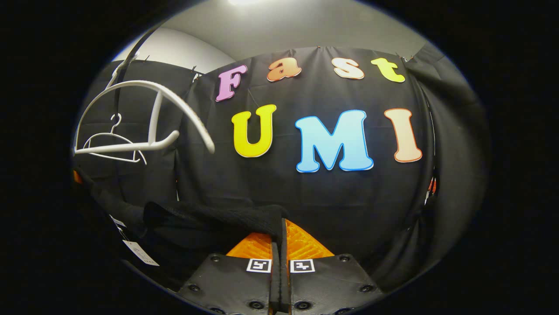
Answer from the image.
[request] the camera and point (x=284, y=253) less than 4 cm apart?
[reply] no
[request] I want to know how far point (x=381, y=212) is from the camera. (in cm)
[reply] Close to 42.5 cm.
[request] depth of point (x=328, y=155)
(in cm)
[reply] That's 54.8 cm.
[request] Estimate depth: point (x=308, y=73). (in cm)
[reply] Estimated at 64.6 cm.
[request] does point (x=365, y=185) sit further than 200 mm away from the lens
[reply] yes
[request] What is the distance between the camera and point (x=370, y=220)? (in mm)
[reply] Its depth is about 437 mm.
